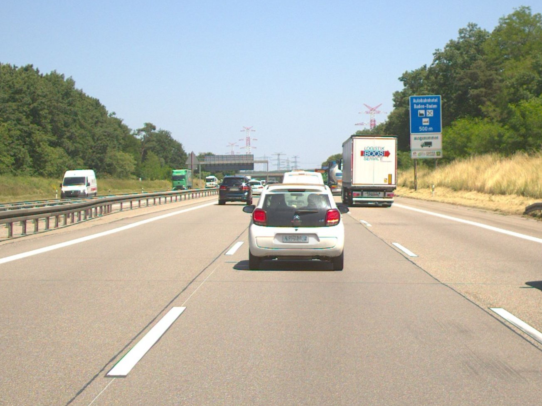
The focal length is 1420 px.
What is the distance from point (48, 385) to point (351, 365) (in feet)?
8.65

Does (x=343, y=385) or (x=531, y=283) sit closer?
(x=343, y=385)

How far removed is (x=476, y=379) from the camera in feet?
36.5

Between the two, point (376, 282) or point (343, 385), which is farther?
point (376, 282)

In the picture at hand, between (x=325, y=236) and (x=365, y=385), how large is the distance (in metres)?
11.5

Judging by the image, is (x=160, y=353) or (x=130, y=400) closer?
(x=130, y=400)

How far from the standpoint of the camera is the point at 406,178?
259 feet

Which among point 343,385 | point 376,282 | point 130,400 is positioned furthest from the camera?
point 376,282

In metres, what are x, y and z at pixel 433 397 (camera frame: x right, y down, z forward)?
(1.16, 1.37, 10.09)

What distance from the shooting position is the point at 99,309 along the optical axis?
1656cm

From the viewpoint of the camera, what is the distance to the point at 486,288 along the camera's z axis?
67.2 feet

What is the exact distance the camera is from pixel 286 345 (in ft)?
43.3

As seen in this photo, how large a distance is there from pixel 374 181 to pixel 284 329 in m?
64.5

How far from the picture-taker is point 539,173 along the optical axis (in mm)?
77282

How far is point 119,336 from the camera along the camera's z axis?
13881mm

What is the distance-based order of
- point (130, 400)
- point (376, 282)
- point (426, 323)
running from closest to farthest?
point (130, 400), point (426, 323), point (376, 282)

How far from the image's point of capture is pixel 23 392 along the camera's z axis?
10.3m

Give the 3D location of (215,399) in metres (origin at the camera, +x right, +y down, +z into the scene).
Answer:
(-0.39, 1.36, 9.90)

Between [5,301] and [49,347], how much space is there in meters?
4.84

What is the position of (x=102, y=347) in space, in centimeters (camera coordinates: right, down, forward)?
(-153, 130, 1296)

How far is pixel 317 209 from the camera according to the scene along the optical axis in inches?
882

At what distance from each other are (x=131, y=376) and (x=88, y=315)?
4894mm

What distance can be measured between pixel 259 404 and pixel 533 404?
191cm
